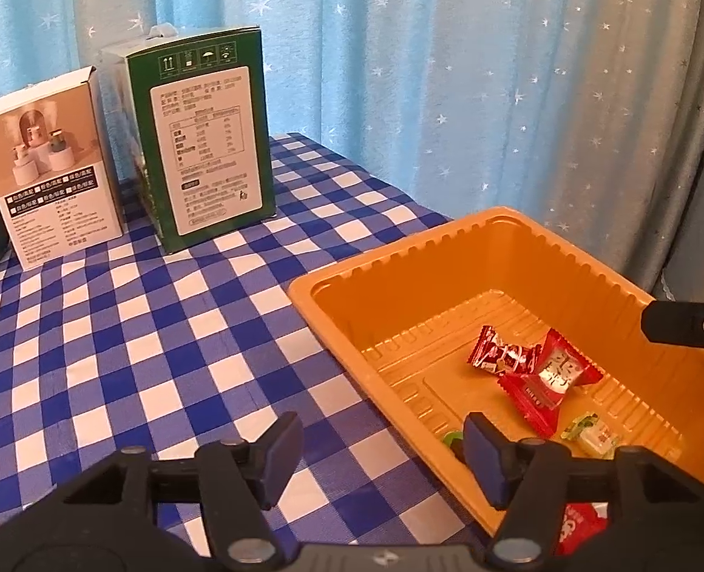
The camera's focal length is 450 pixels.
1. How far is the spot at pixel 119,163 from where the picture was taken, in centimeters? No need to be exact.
approximately 54 cm
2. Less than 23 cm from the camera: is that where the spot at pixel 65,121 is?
no
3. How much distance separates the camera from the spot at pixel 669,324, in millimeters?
approximately 168 mm
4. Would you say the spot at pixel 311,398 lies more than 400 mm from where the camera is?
no
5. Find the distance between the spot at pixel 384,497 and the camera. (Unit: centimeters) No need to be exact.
approximately 24 cm
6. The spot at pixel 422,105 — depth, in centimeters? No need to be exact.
approximately 78 cm
